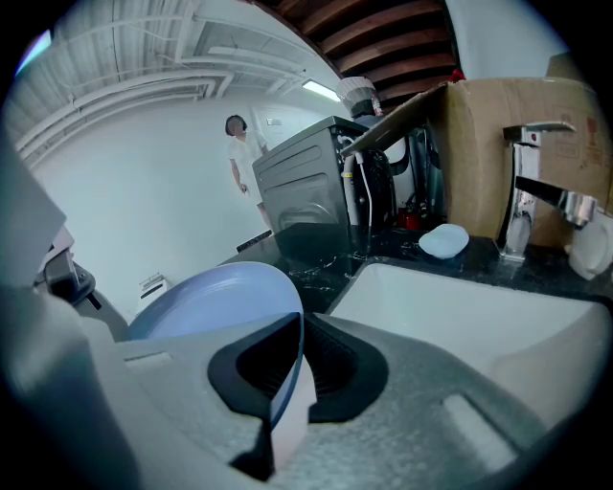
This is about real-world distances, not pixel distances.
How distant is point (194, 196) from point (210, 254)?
737mm

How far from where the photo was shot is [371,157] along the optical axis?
1.801 feet

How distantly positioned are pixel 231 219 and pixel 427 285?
6.726ft

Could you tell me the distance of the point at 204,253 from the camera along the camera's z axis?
1.621 metres

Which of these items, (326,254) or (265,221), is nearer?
(326,254)

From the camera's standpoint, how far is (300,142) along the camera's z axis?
1.499ft

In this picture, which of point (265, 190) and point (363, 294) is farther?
point (265, 190)

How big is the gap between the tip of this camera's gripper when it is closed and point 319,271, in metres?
0.110

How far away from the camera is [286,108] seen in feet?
6.934

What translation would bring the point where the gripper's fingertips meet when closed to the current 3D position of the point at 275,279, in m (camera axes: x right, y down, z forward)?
(-0.024, -0.011, 0.050)

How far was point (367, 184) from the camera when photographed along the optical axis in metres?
0.441

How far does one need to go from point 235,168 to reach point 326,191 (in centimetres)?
179.1

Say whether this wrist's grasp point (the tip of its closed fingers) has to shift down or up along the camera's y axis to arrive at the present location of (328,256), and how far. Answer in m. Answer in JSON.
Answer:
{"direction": "up", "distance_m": 0.028}

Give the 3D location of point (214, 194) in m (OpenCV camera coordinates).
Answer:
(-1.129, -0.599, 1.619)

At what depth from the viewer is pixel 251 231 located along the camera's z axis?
205.7cm

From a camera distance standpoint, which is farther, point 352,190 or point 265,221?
point 265,221

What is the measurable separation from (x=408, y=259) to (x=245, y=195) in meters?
2.106

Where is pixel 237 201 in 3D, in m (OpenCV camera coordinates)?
(-0.908, -0.557, 1.846)

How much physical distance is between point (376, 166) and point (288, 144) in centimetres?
41.2

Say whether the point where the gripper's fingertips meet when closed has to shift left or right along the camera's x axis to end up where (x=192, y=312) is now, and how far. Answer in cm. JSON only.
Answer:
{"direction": "left", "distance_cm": 15.4}

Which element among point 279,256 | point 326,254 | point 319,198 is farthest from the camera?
point 319,198

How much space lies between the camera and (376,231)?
27.9 cm

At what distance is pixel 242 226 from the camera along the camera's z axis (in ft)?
6.402

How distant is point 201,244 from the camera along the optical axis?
5.209 feet

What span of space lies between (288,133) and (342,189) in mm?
2559

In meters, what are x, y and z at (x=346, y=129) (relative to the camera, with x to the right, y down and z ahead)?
(0.141, -0.374, 0.402)

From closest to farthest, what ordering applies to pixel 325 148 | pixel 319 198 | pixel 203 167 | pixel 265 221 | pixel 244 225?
pixel 325 148, pixel 319 198, pixel 203 167, pixel 244 225, pixel 265 221
